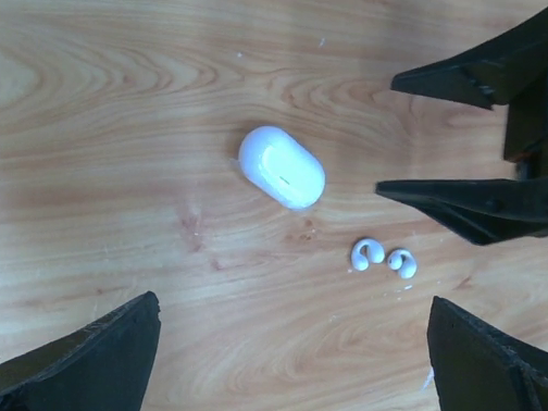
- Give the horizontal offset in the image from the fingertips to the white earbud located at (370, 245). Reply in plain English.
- The arm's lateral step to align the jaws with the white earbud located at (370, 245) is 2.4 inches right.
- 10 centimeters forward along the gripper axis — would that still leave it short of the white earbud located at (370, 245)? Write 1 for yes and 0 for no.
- 1
